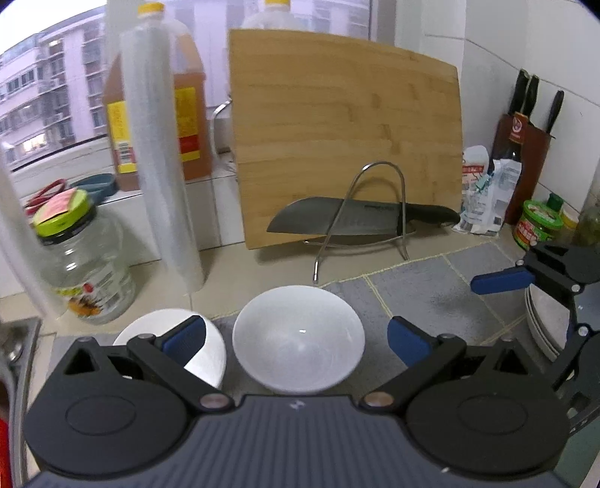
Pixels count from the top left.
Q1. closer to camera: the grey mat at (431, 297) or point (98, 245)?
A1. Point (98, 245)

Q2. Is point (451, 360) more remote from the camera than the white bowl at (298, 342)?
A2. No

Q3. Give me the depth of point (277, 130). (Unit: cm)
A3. 27.5 cm

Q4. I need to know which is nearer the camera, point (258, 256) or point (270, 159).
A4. Point (270, 159)

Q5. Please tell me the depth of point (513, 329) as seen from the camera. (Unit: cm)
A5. 27.7 cm

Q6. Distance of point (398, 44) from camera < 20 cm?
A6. No

